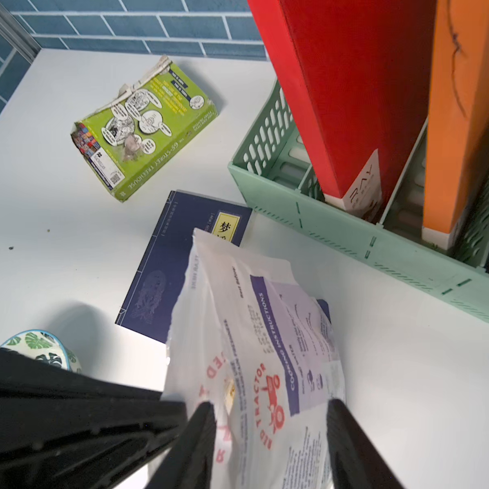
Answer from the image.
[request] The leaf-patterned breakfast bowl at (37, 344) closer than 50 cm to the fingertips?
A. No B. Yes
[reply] B. Yes
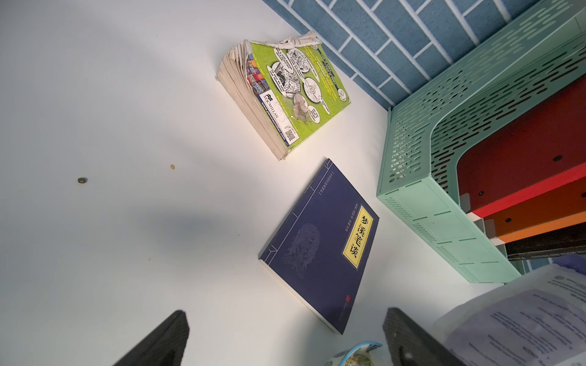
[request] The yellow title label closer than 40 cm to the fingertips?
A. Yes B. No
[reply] A. Yes
